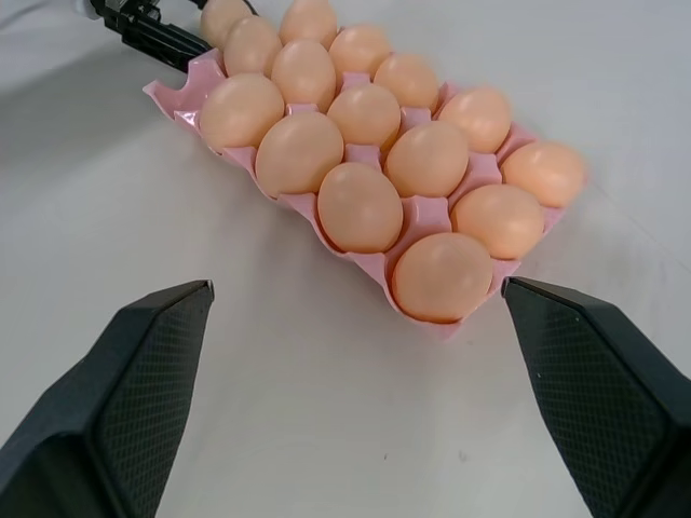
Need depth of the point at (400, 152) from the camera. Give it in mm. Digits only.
201
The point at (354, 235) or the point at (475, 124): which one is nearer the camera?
point at (354, 235)
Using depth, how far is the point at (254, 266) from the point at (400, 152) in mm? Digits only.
89
